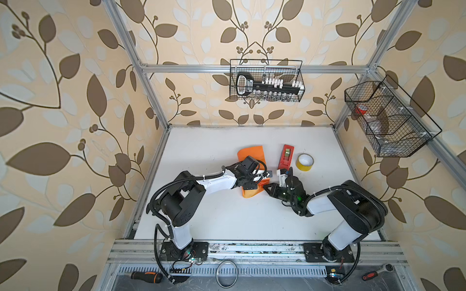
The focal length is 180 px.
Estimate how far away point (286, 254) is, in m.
0.754
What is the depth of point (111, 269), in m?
0.723
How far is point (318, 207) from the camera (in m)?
0.628
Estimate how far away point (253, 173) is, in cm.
74.8
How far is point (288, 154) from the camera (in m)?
0.995
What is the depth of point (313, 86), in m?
1.027
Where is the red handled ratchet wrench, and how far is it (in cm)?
(389, 267), 70.7 cm
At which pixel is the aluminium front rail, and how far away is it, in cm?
(122, 252), 77.1 cm
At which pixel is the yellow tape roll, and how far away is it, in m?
(304, 162), 1.031 m
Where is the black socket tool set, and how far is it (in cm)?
(268, 88), 85.7 cm
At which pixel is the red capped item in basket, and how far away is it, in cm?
(359, 108), 88.3 cm
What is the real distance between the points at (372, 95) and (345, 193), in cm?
60.6
